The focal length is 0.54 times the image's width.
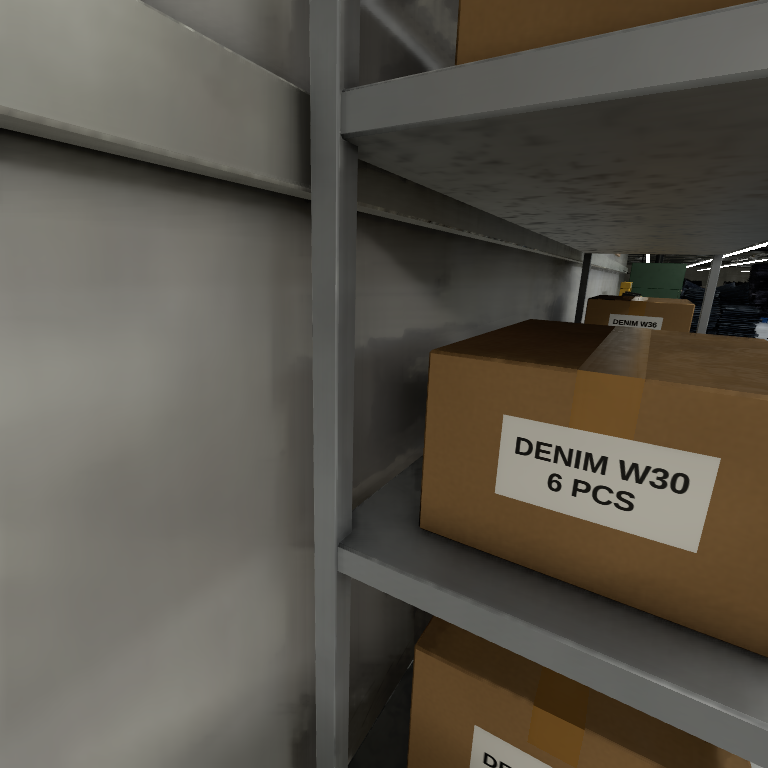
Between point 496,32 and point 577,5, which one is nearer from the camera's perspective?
point 577,5

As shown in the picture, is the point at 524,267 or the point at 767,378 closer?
the point at 767,378

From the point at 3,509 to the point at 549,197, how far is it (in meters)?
0.639

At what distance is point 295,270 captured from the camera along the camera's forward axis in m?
0.438

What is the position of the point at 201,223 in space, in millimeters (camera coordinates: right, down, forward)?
(-144, -127, 339)

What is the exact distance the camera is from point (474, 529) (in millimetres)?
433

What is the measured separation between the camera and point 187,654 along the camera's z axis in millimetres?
397

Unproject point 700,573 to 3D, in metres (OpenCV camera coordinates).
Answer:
(0.247, 0.148, 0.334)

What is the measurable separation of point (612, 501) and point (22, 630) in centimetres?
43.6

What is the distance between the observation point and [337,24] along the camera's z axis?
32.3cm

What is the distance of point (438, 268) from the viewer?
2.408 feet

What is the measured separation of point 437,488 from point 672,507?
204 millimetres

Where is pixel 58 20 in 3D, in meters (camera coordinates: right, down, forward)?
(-0.163, -0.183, 0.215)

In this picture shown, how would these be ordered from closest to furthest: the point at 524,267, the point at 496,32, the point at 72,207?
the point at 72,207 < the point at 496,32 < the point at 524,267

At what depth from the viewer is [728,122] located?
0.921 feet

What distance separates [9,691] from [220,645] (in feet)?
0.608

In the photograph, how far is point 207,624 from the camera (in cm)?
41.2

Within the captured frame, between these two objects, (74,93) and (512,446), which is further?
(512,446)

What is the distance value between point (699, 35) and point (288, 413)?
0.419 meters

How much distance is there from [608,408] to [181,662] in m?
0.438

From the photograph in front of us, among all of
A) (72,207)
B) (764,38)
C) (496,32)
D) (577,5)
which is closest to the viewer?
(764,38)

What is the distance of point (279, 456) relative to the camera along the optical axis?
462 mm

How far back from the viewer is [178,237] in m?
0.324
